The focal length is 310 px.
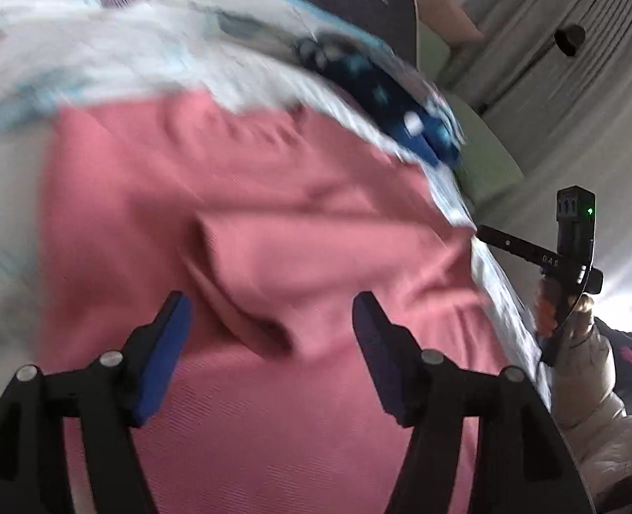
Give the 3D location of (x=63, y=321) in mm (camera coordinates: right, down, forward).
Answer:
(-99, 30, 92)

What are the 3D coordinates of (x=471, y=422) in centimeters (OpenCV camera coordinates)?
(11.2, 11.7, 17.4)

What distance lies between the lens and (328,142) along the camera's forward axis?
290 millimetres

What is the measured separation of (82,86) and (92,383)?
0.215 meters

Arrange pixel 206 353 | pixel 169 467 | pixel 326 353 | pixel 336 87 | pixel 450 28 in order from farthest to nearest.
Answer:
pixel 450 28, pixel 336 87, pixel 326 353, pixel 206 353, pixel 169 467

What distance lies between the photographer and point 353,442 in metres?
0.144

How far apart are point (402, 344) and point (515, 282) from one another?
1446 millimetres

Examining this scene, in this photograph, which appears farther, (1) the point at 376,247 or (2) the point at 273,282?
(1) the point at 376,247

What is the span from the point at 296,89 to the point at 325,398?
1.138 feet

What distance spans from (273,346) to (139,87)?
0.214 m

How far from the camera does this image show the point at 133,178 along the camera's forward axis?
5.74 inches

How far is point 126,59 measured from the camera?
0.643 feet

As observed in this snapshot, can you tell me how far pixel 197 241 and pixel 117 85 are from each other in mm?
153

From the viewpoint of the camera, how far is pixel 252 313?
0.480 feet

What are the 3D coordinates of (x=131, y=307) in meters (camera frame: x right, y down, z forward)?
(-0.077, 0.024, 0.114)

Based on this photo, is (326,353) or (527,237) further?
(527,237)

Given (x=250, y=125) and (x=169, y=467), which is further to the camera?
(x=250, y=125)

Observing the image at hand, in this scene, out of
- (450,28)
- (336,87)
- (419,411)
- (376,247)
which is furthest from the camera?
(450,28)

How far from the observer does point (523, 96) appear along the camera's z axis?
3.423 ft

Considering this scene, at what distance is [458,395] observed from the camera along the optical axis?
0.212 feet

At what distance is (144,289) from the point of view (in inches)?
4.85

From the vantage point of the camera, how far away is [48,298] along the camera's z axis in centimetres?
9.1

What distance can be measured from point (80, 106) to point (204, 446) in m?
0.212
